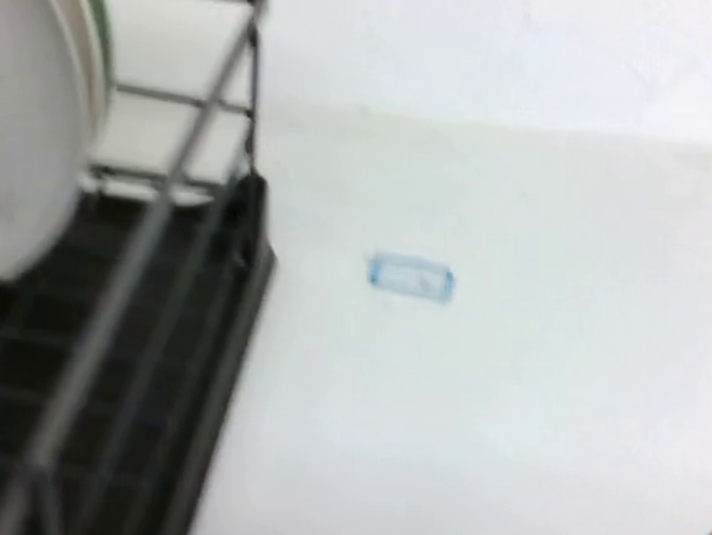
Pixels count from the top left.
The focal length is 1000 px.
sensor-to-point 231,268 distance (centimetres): 41.6
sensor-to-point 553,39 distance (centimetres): 54.9
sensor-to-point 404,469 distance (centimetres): 35.8
